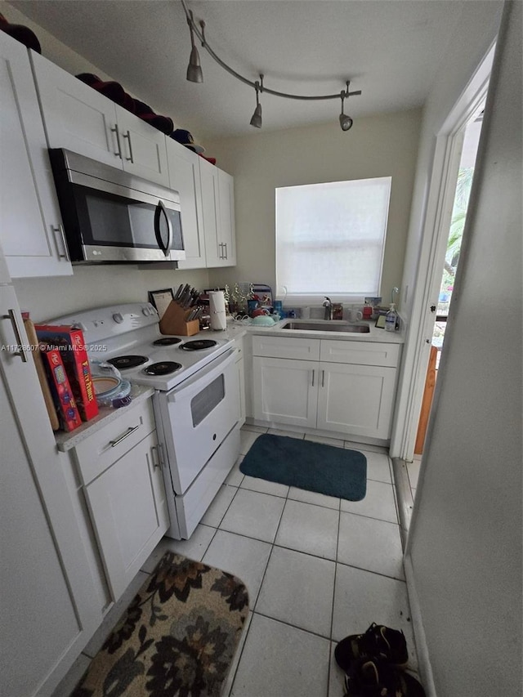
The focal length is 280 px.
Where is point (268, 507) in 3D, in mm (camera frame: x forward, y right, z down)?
(1713, 43, 991)

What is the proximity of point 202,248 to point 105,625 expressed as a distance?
219cm

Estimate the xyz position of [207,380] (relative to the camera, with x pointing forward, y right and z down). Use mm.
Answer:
(1523, -296, 176)

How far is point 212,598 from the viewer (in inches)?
48.9

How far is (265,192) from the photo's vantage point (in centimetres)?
260

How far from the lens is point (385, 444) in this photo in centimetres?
228

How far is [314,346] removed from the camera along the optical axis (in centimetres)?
218

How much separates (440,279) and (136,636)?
7.64 ft

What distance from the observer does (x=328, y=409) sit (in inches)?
90.0

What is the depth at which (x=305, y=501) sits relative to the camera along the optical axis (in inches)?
69.2

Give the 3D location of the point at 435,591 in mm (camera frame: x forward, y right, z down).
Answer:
(983, 620, 866)

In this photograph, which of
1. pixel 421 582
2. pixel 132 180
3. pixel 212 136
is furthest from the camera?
pixel 212 136

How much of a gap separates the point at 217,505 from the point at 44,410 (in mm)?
1270

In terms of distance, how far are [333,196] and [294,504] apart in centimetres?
250

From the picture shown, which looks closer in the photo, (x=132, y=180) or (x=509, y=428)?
(x=509, y=428)

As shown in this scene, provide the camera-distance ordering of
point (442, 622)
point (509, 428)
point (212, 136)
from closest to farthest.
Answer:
point (509, 428), point (442, 622), point (212, 136)

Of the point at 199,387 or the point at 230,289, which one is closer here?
the point at 199,387

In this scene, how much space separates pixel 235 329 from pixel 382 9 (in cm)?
184

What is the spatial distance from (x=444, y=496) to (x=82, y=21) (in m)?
2.54

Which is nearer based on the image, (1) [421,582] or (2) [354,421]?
(1) [421,582]

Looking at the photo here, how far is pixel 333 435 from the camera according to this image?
2.37 m

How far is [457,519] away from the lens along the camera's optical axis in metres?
0.85

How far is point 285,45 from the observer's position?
1.45 metres
